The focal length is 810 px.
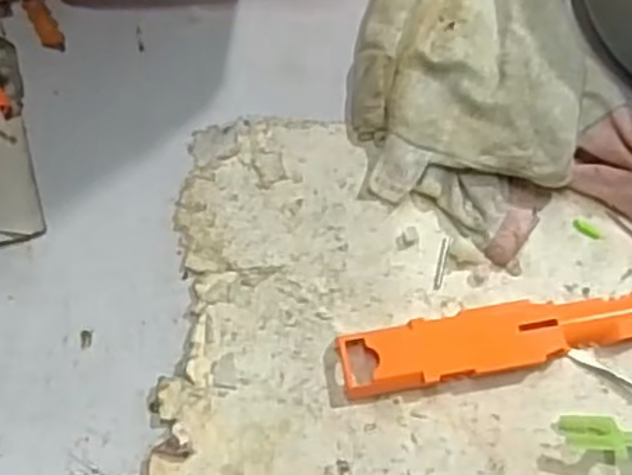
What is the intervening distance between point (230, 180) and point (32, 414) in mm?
114

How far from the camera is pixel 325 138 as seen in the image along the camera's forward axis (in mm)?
329

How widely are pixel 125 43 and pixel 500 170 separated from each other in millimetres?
161

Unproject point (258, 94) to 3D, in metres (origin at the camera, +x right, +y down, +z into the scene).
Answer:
(-0.024, -0.059, 0.334)

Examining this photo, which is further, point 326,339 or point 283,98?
point 283,98

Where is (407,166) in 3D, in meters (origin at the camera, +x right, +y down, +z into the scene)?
(0.035, -0.028, 0.320)

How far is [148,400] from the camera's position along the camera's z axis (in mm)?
287

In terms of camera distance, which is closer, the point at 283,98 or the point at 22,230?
the point at 22,230

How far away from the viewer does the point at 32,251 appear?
30.3 cm

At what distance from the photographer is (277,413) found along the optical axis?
28.9 cm

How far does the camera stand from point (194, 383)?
0.29 meters

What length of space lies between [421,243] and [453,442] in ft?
0.25

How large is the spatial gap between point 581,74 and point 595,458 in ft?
0.47

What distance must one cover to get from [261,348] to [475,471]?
8.8 centimetres

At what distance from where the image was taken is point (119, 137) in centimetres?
32.2

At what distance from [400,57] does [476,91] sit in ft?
0.11

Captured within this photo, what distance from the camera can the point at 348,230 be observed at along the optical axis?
317mm

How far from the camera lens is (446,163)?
31.5 cm

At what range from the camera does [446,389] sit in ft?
0.98

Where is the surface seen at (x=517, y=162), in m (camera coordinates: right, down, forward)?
(0.075, -0.028, 0.310)

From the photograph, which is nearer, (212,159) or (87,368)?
(87,368)
